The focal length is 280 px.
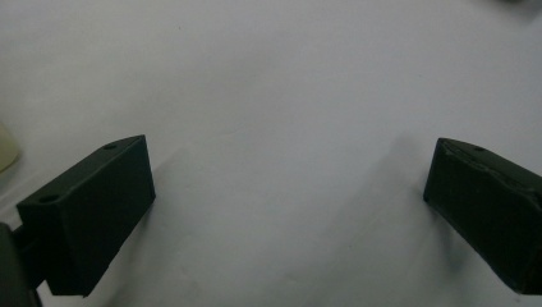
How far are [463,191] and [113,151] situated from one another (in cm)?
9.2

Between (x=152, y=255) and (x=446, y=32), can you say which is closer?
(x=152, y=255)

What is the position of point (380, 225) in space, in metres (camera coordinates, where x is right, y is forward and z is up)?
(0.037, 0.094, -0.024)

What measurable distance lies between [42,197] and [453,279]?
0.370ft

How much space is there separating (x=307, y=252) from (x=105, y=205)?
0.06m

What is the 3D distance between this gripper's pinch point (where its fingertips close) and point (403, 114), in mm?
47

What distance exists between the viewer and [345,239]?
0.09m

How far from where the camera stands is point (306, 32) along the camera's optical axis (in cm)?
12.9

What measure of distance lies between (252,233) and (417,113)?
81 millimetres

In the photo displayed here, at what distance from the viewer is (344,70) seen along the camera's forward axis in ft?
0.40

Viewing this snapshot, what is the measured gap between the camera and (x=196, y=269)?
8.7 centimetres

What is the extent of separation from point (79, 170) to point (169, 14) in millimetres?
96

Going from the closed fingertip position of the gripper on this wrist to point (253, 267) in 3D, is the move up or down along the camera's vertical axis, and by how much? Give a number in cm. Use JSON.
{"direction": "down", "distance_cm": 3.4}

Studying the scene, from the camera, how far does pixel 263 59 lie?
0.12m

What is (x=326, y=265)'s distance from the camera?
0.09m

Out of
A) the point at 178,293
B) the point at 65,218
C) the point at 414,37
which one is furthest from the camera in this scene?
the point at 414,37

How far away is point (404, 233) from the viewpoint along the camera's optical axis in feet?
0.30

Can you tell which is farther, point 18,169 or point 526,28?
point 526,28

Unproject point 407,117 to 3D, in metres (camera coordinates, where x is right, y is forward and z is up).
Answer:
(0.055, 0.112, 0.015)

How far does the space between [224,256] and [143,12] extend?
118mm

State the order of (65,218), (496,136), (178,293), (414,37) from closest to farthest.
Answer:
(65,218), (178,293), (496,136), (414,37)

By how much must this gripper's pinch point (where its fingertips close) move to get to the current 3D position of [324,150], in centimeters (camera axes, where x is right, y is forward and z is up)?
(1.0, -0.7, 0.3)

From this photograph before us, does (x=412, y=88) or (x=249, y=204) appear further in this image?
(x=412, y=88)

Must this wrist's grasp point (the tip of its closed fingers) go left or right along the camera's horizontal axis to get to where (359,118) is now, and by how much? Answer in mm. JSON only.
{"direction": "right", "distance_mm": 26}

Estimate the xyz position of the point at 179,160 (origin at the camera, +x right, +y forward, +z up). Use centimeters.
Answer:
(-3.3, 10.1, -0.2)

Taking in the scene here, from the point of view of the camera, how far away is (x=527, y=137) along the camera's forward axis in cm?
11.0

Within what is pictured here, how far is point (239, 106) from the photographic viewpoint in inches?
4.38
